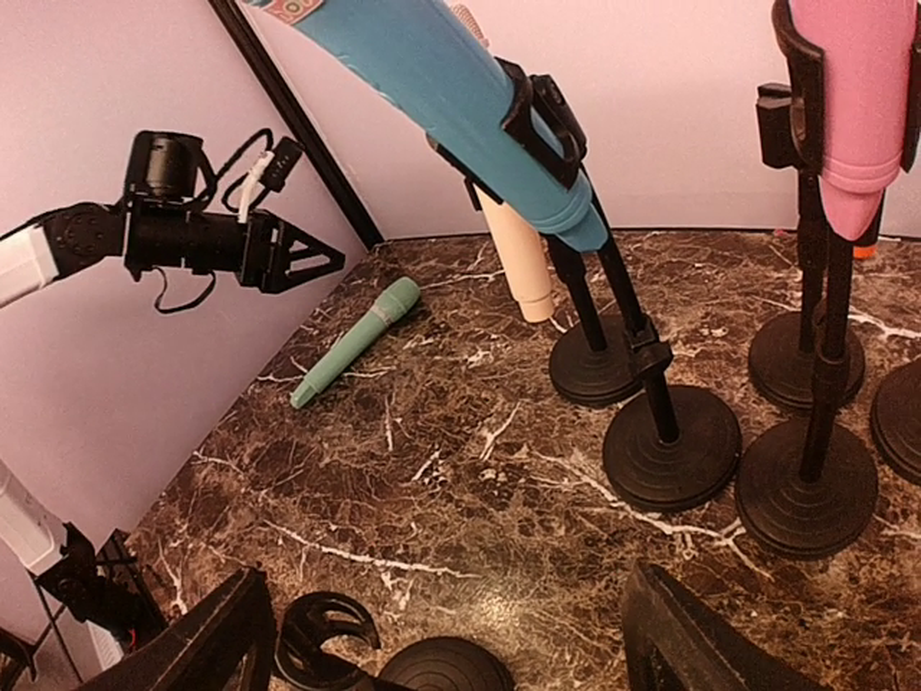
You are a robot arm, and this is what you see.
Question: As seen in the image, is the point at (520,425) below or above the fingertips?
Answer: The point at (520,425) appears above the fingertips in the image.

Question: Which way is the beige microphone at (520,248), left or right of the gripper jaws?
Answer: Right.

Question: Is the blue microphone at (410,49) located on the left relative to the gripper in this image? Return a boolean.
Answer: true

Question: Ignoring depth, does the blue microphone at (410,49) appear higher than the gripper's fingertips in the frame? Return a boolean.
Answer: True.

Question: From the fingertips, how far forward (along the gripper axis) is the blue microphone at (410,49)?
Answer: 7.5cm or so.

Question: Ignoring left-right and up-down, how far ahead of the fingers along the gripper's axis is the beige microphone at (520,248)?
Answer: That'd be 27.0cm.

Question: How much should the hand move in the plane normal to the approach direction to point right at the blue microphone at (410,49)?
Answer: Move the gripper 1.0cm left and 10.9cm up.

